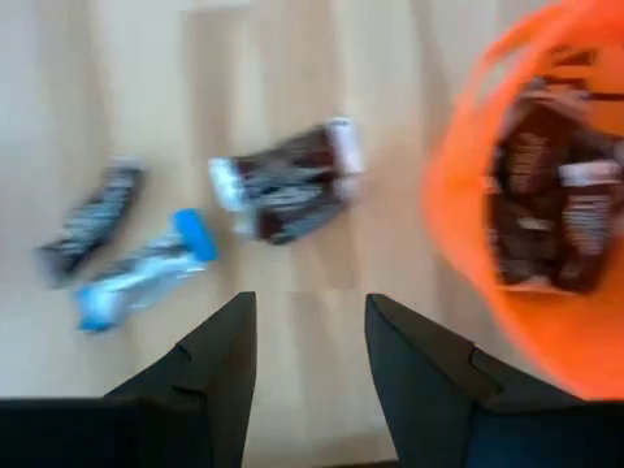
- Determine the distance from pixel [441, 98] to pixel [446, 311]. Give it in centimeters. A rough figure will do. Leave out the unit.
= 12
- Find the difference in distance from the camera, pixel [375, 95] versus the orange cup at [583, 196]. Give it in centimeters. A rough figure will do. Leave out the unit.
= 4
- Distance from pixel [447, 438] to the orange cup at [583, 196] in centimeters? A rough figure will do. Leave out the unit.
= 18
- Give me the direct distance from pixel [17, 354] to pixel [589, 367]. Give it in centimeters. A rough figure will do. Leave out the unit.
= 29
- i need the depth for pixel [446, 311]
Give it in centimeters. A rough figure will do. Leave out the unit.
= 26
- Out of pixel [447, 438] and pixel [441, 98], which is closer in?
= pixel [447, 438]
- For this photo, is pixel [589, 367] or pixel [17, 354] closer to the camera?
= pixel [589, 367]
